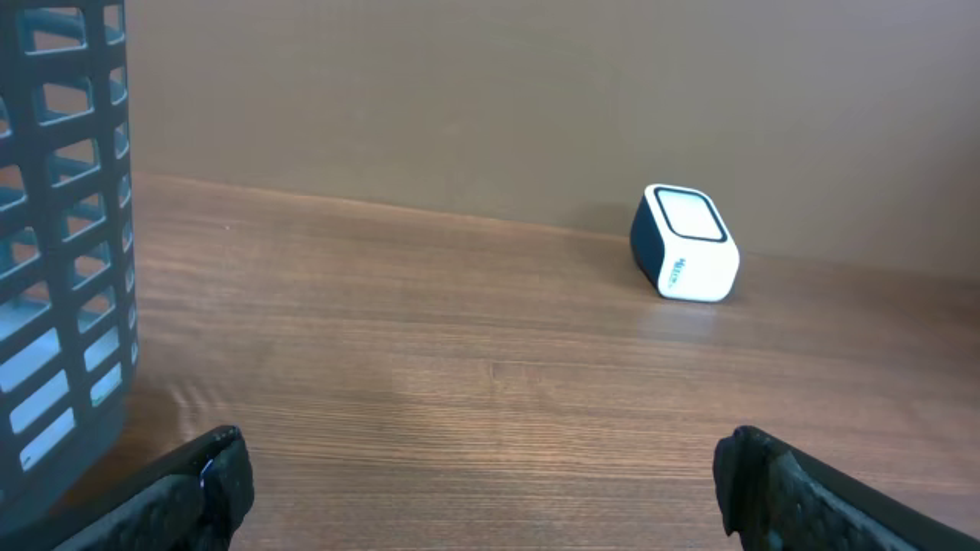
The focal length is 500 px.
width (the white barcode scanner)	4.5 inches
